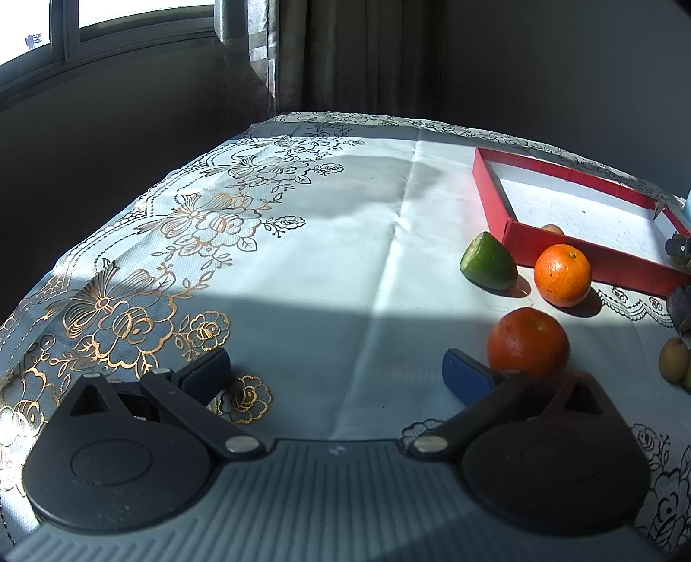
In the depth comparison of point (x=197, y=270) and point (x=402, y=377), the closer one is point (x=402, y=377).
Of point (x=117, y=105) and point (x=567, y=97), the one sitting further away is point (x=567, y=97).
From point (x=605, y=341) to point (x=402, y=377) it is 14.7 centimetres.
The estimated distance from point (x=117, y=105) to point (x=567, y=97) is 145.1 centimetres.
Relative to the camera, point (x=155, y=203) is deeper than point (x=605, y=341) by 14.1 centimetres.
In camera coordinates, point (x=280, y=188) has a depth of 30.3 centimetres.
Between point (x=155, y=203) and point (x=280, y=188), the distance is 13.7 centimetres.
